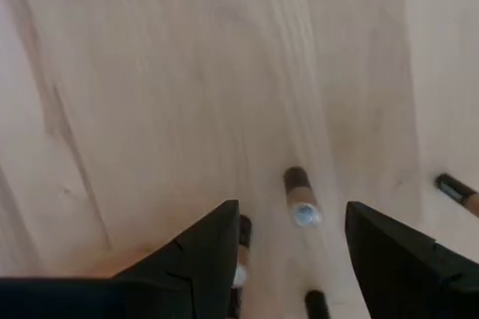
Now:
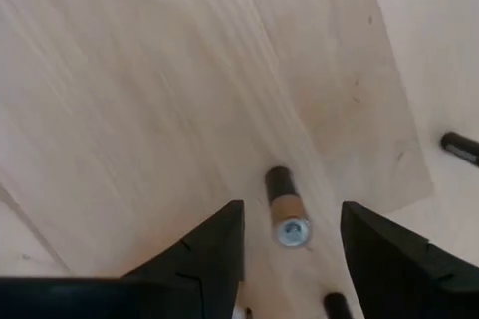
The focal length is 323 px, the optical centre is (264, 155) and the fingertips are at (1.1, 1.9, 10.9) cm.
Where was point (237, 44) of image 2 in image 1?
[291, 63]
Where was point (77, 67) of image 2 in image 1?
[159, 50]
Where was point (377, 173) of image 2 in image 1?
[379, 193]
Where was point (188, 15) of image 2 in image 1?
[259, 32]
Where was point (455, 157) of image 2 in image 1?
[444, 194]
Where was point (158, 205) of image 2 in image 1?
[190, 179]
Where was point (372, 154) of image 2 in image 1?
[378, 175]
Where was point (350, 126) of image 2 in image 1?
[365, 148]
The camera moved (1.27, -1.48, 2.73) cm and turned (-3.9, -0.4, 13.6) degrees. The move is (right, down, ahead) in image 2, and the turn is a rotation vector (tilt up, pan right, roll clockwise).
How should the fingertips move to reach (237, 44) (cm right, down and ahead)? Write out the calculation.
In image 1: (291, 63)
Lens distortion: small
Without the rotation = (291, 63) rotated by (3.9, 0.4, -13.6) degrees = (268, 35)
Disparity in x = 268 − 237 = 31 px
Pixels from centre = 268 − 264 = 4 px
Depth = (focal length × move right − pixels from centre × move ahead) / disparity = (323 × 1.27 − 4 × 2.73) / 31 = (410.21 − 10.92) / 31 = 399.29 / 31 = 12.9 cm
Right of the camera = (x − centre x) × depth / focal length = (237 − 264) × 12.9 / 323 = -1.1 cm
Down from the camera = (y − centre y) × depth / focal length = (44 − 155) × 12.9 / 323 = -4.4 cm
From the fingertips = (right, down, depth) − fingertips = (-1.1, -4.4, 12.9) − (1.1, 1.9, 10.9) = (-2.2, -6.3, 2.0) cm
Would the fingertips close on that exact spot? no
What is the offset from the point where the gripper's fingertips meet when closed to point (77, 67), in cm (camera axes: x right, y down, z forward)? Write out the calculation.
In image 1: (159, 50)
Lens distortion: small
Without the rotation = (159, 50) rotated by (3.9, 0.4, -13.6) degrees = (134, 54)
Disparity in x = 134 − 77 = 57 px
Pixels from centre = 134 − 264 = -130 px
Depth = (focal length × move right − pixels from centre × move ahead) / disparity = (323 × 1.27 − (-130) × 2.73) / 57 = (410.21 − (-354.9)) / 57 = 765.11 / 57 = 13.4 cm
Right of the camera ≈ -7.9 cm
Down from the camera ≈ -3.7 cm
From the fingertips = (right, down, depth) − fingertips = (-7.9, -3.7, 13.4) − (1.1, 1.9, 10.9) = (-9.0, -5.6, 2.5) cm
Would the fingertips close on that exact spot? no
